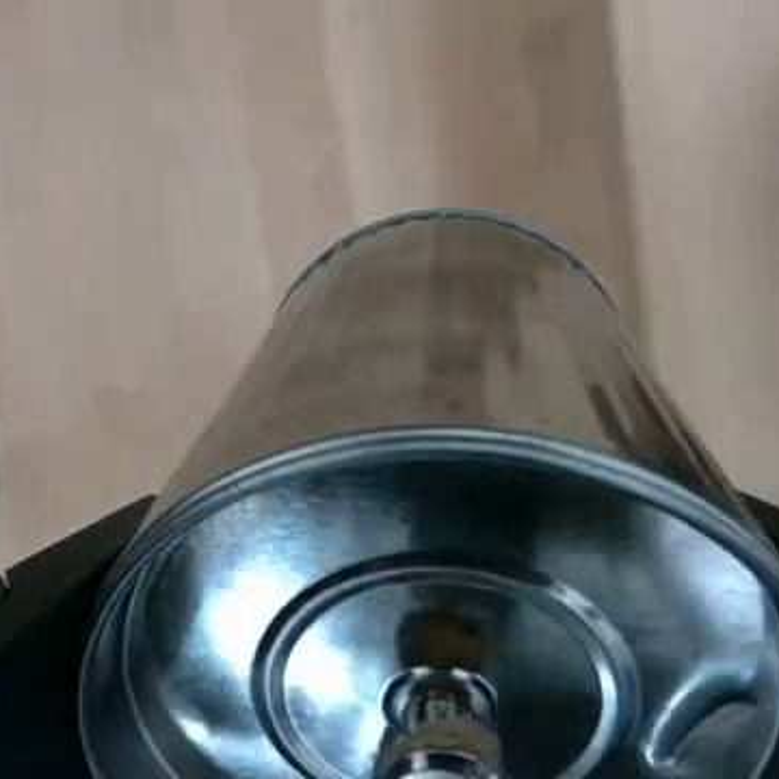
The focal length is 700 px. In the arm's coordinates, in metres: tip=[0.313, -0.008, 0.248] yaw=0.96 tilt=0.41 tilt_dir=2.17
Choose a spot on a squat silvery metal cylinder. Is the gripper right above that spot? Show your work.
Squat silvery metal cylinder: pixel (457, 544)
Spot straight below the gripper: (432, 512)
Offset right in the picture ≈ -0.006 m, ignoring height (the point only appears right of the landing spot because of the viewpoint)
Offset up in the picture ≈ 0.002 m
Picture right, in the arm's axes = (cos(yaw), sin(yaw)) = (cos(0.96), sin(0.96)) = (0.574, 0.819)
Picture up, in the arm's axes = (-sin(yaw), cos(yaw)) = (-0.819, 0.574)
Move = offset right · picture right + offset up · picture up = -0.006 · (0.574, 0.819) + 0.002 · (-0.819, 0.574) = (-0.005, -0.004) m
Goal = tip + move = (0.313, -0.008) + (-0.005, -0.004) = (0.308, -0.012) m
Length of the move = √((-0.005)² + (-0.004)²) = 0.006 m
Lined up (within 0.02 m)? 0.006 < 0.02, so yes
